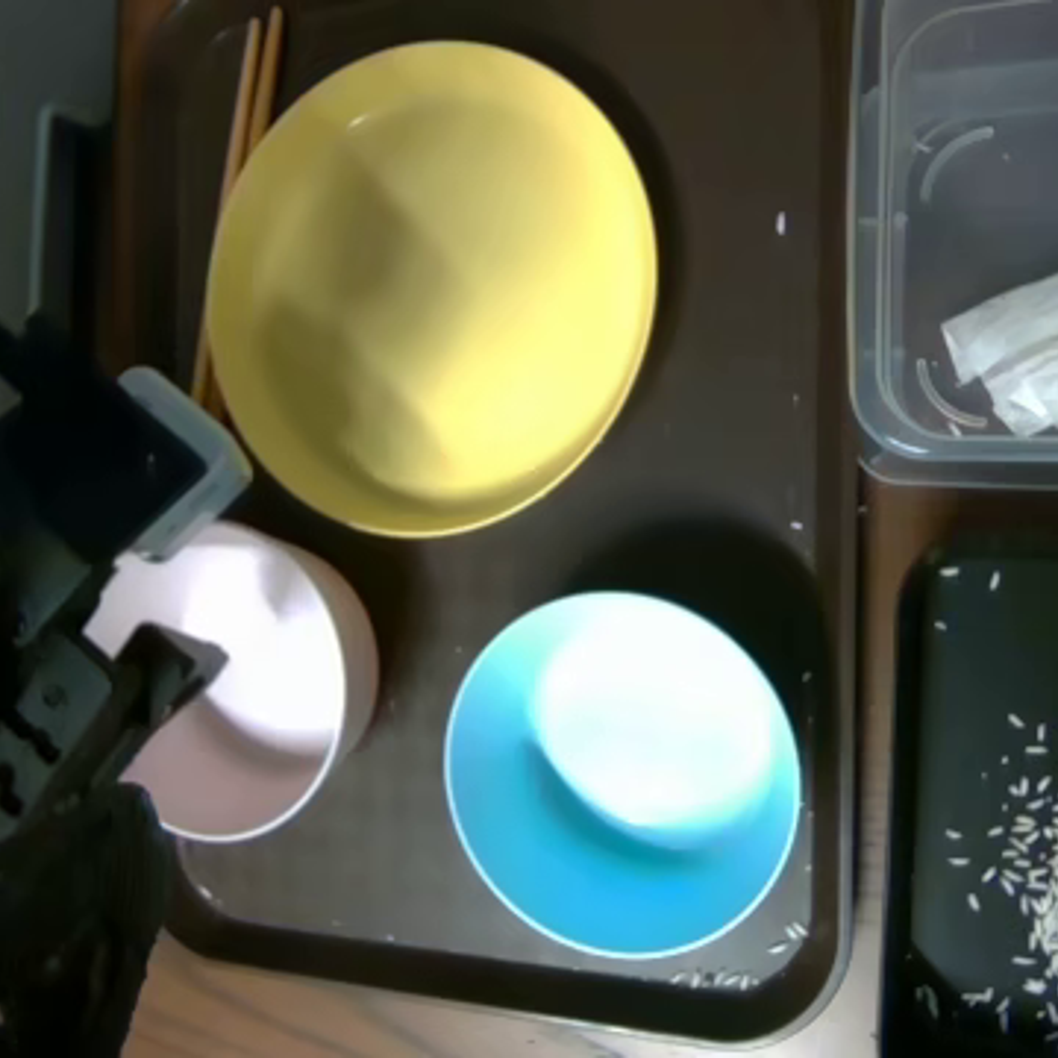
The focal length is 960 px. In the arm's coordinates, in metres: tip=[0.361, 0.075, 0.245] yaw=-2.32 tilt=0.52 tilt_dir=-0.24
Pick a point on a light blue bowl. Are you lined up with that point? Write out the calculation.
Light blue bowl: at (624, 886)
Where the gripper would land: (813, 638)
Offset right in the picture ≈ -0.065 m
Offset up in the picture ≈ -0.089 m
Picture right, in the arm's axes = (cos(yaw), sin(yaw)) = (cos(-2.32), sin(-2.32)) = (-0.681, -0.732)
Picture up, in the arm's axes = (-sin(yaw), cos(yaw)) = (0.732, -0.681)
Move = offset right * picture right + offset up * picture up = -0.065 * (-0.681, -0.732) + (-0.089) * (0.732, -0.681) = (-0.021, 0.108) m
New position = tip + move = (0.361, 0.075) + (-0.021, 0.108) = (0.340, 0.183) m
Length of the move = sqrt((-0.021)^2 + 0.108^2) = 0.110 m
Lined up (within 0.02 m)? 0.110 >= 0.02, so no
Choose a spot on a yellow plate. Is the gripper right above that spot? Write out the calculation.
Yellow plate: at (430, 307)
Where the gripper would land: (813, 638)
Offset right in the picture ≈ -0.148 m
Offset up in the picture ≈ 0.126 m
Picture right, in the arm's axes = (cos(yaw), sin(yaw)) = (cos(-2.32), sin(-2.32)) = (-0.681, -0.732)
Picture up, in the arm's axes = (-sin(yaw), cos(yaw)) = (0.732, -0.681)
Move = offset right * picture right + offset up * picture up = -0.148 * (-0.681, -0.732) + 0.126 * (0.732, -0.681) = (0.193, 0.023) m
New position = tip + move = (0.361, 0.075) + (0.193, 0.023) = (0.554, 0.098) m
Length of the move = sqrt(0.193^2 + 0.023^2) = 0.194 m
Lined up (within 0.02 m)? 0.194 >= 0.02, so no
